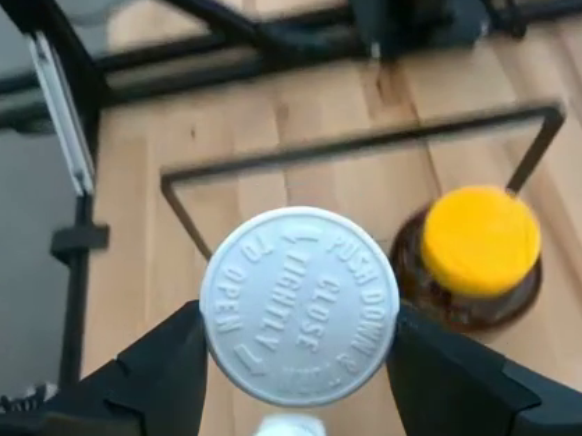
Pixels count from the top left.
Shove the yellow-lidded jar toward the cap at column 300, row 286: does it go right or left in this picture?
left

After turning this image a quarter turn counterclockwise, is the cap at column 300, row 286 below or above the yellow lid?
below

If you guide a person facing the camera toward the yellow lid by clock directions, with 12 straight ahead, is it closer to 3 o'clock or 9 o'clock?
9 o'clock

If you ran a tape measure from the lens to each object, which of the cap at column 300, row 286 or the yellow-lidded jar would give the smaller reading?
the cap

Imagine walking toward the camera from a point far beyond both objects along its line of sight. Which would you reach first, the yellow-lidded jar or the cap at column 300, row 286?
the yellow-lidded jar

